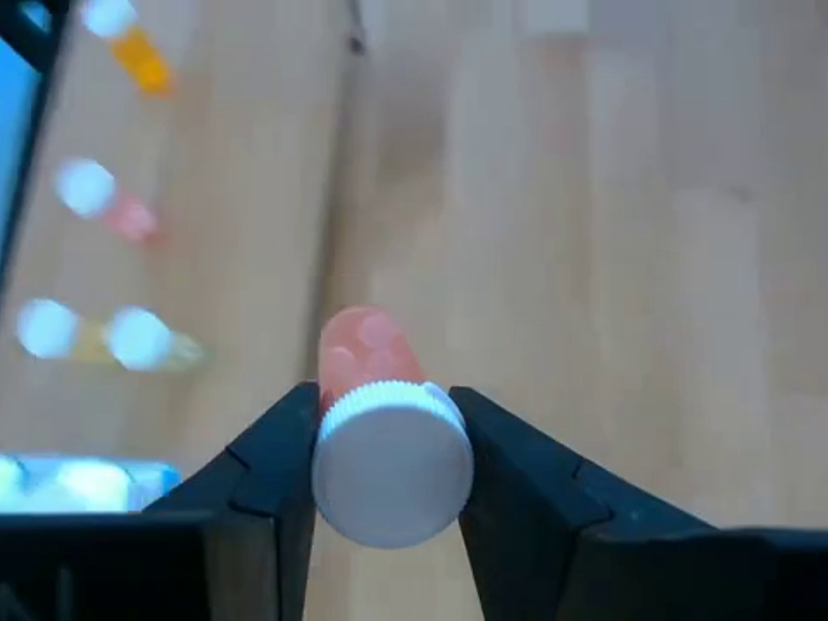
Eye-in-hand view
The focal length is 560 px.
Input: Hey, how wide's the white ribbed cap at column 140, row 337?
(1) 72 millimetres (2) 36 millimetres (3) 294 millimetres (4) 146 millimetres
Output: (2)
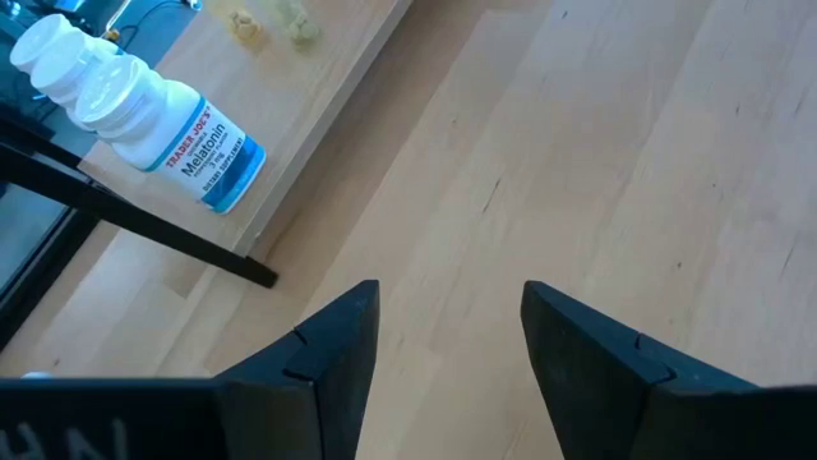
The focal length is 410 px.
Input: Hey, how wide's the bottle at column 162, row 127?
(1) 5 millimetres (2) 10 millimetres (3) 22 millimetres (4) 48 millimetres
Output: (4)
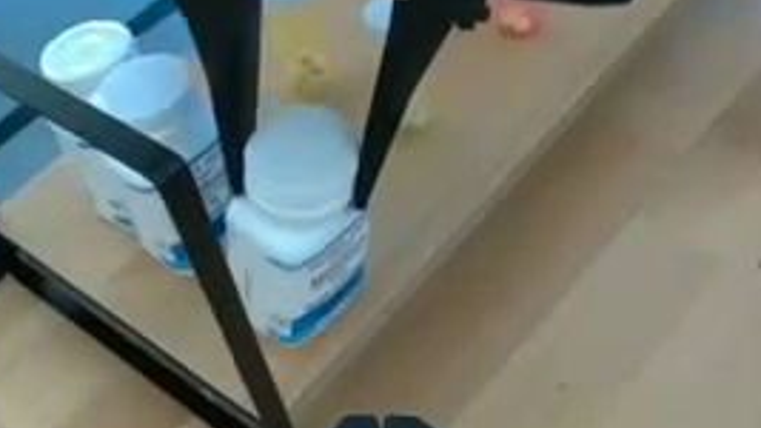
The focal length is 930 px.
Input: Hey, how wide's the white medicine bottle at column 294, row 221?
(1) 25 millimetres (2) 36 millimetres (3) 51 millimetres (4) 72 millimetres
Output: (3)
